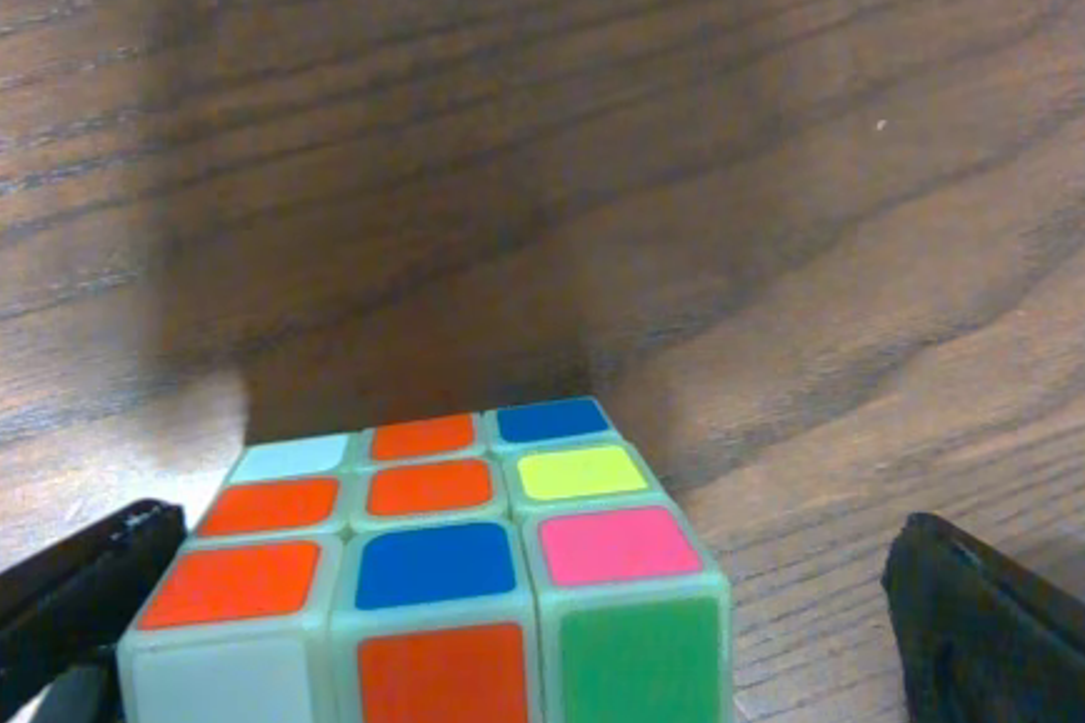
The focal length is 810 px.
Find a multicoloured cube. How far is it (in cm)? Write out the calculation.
Location: (446, 576)
Endpoints: (173, 564), (716, 564)
Apparent size = 716 - 173 = 543 px
Actual size ≈ 5.5 cm
Distance from the camera = focal length * actual size / apparent size = 810 * 5.5 / 543 = 8.2 cm
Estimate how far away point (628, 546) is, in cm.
7.9
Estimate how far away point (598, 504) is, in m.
0.088
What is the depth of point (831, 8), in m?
0.127
